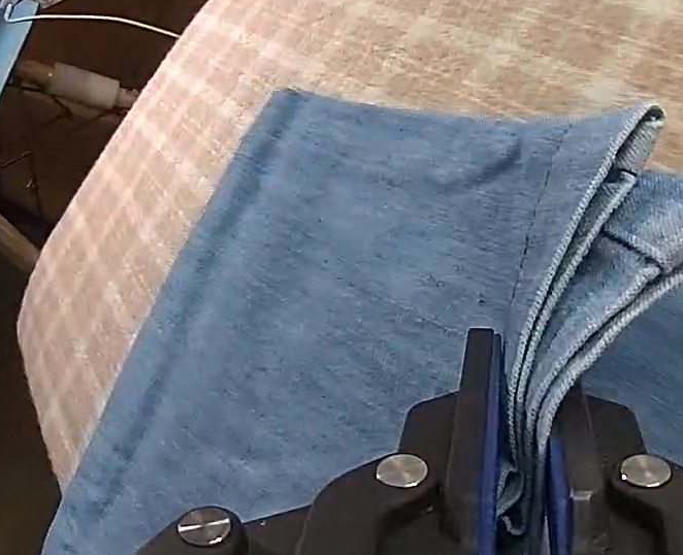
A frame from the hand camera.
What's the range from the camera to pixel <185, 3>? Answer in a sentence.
Its depth is about 1313 millimetres.
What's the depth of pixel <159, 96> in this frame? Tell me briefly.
382 millimetres from the camera.
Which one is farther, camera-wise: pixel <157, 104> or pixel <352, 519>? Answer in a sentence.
Pixel <157, 104> is farther.
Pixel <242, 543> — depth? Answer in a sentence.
I'd say 75 millimetres.
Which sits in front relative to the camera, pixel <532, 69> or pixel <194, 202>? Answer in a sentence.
Pixel <532, 69> is nearer.
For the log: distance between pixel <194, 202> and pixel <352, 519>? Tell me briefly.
~247 millimetres
